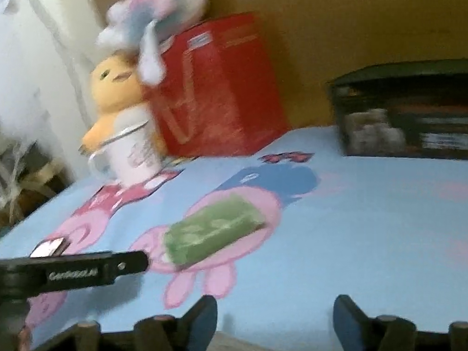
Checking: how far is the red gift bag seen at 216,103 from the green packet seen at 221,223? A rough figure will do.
24 centimetres

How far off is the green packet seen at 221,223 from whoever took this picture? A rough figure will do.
29 centimetres

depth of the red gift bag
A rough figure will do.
46 centimetres

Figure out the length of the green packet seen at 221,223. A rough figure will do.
8 centimetres

